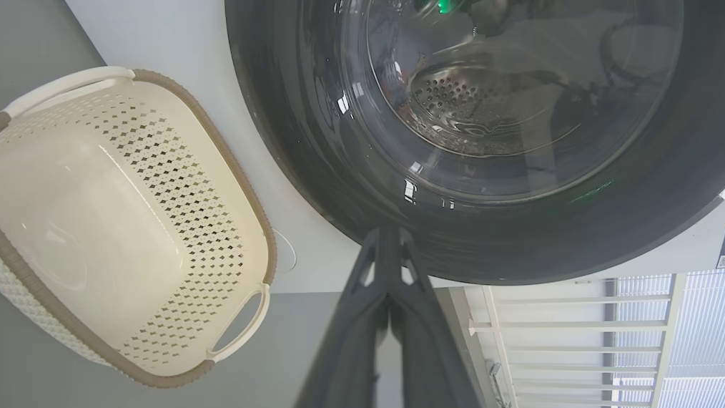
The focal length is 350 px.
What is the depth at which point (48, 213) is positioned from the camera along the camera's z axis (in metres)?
0.39

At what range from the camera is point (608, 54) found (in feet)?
0.84

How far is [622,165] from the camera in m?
0.29

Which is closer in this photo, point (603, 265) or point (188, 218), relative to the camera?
point (603, 265)

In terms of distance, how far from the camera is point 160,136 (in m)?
0.42

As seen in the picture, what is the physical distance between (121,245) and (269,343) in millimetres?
298

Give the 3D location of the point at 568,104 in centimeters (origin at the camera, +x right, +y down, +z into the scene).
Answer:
(18.7, -9.0, 29.1)

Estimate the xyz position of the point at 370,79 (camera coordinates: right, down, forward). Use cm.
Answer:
(0.9, -12.4, 34.2)

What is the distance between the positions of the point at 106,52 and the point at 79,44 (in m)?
0.04

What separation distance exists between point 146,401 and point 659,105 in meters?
0.62

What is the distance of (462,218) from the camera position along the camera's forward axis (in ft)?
1.20

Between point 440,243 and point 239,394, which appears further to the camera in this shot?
point 239,394

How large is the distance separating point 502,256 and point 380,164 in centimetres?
16.3

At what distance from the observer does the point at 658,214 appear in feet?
0.94

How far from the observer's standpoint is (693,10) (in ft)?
0.68

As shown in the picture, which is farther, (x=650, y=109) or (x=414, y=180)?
(x=414, y=180)

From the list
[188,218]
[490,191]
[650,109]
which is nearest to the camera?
[650,109]

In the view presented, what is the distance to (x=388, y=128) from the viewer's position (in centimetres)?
36.6

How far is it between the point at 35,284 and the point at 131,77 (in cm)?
18.5

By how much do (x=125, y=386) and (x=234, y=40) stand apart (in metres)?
0.40

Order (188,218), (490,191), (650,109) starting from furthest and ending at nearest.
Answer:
(188,218) > (490,191) > (650,109)

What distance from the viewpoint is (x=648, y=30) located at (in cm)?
23.2

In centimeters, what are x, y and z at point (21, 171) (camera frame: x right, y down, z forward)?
(-34.2, -3.3, 36.7)
